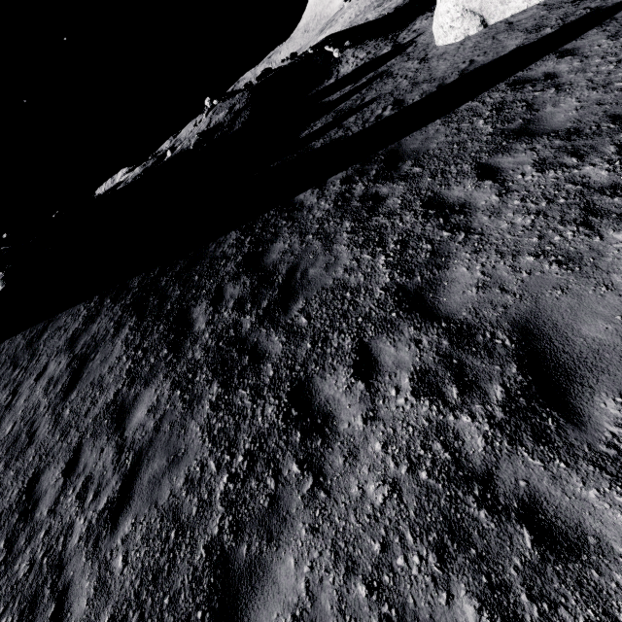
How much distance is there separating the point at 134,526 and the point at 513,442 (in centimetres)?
487

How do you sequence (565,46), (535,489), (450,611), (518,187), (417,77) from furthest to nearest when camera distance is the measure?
1. (417,77)
2. (565,46)
3. (518,187)
4. (535,489)
5. (450,611)

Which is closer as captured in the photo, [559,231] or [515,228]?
[559,231]

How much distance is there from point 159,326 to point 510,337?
695cm

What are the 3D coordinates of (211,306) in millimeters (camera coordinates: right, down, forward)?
(-2222, -98, 6938)

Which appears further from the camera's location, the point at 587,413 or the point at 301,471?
the point at 301,471

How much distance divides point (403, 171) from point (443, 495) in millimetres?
6155

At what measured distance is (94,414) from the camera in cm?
640

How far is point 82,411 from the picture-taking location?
6.65 metres

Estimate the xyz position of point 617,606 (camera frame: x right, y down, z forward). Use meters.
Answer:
(2.03, 1.96, 2.06)

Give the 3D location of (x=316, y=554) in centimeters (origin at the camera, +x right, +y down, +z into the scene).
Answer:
(5, 243, 311)

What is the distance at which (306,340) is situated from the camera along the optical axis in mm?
4992

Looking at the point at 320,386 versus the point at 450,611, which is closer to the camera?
the point at 450,611

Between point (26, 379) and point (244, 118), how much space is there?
17095 millimetres

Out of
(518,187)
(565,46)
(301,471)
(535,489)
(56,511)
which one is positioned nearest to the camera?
(535,489)

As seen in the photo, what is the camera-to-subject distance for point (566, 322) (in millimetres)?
3309

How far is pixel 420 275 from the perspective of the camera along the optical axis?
4719mm

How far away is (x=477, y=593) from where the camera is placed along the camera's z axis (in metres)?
2.41

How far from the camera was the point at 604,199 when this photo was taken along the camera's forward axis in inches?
157

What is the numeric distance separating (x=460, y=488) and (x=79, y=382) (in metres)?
8.23

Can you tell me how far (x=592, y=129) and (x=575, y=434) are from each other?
16.2 feet

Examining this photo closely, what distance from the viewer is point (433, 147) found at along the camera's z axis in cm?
683

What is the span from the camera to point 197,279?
26.4 ft
